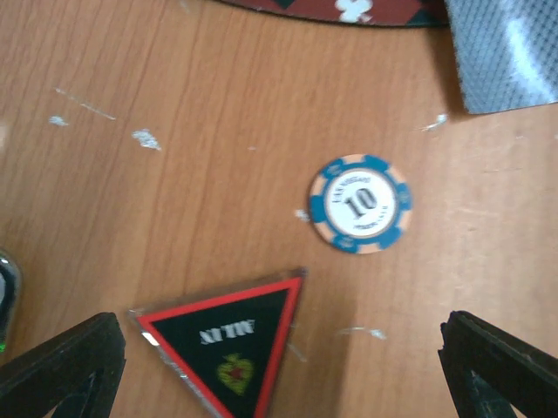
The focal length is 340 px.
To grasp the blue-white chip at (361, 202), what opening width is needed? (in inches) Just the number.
1.6
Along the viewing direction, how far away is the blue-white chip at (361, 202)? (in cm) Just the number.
13.5
